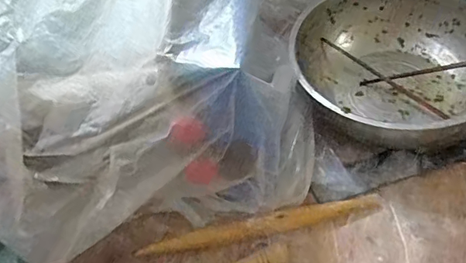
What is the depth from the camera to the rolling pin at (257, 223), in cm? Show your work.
Edges: (135, 254), (380, 198)
Physical size across the view: about 31.4 cm
Size in pixels = sqrt((380 - 135)^2 + (254 - 198)^2) = 251 px
Focal length: about 470 px
Distance = focal length * physical size / size in pixels = 470 * 31.4 / 251 = 58.8 cm
